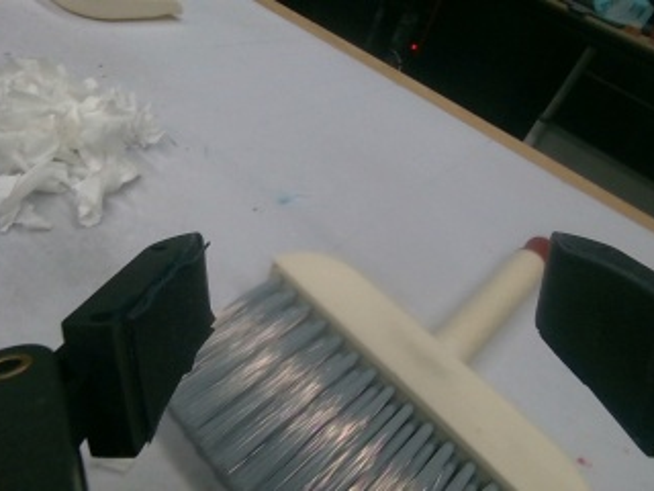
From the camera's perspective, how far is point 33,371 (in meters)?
0.061

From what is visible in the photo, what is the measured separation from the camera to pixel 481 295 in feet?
0.813

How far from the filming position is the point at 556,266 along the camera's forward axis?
8.9 centimetres

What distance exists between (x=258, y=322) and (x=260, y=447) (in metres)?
0.048

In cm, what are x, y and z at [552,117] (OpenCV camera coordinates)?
(80.1, -45.3, 154.8)

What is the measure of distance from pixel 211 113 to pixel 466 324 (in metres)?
0.225

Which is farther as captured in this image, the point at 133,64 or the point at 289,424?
the point at 133,64

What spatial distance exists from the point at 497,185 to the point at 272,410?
28.8 cm

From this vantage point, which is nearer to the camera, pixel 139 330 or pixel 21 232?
pixel 139 330

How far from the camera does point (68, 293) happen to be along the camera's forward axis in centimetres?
18.3

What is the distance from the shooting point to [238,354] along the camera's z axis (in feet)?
0.571

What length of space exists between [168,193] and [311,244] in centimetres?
8.3

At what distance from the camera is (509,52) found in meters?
1.603

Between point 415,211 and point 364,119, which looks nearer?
point 415,211

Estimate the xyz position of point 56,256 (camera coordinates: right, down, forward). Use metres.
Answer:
(-0.117, 0.005, 0.194)

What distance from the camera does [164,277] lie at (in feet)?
0.262

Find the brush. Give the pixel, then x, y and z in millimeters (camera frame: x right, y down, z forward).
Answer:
(387,369), at (24, 49, 174)

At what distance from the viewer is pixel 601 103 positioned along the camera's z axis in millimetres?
1438
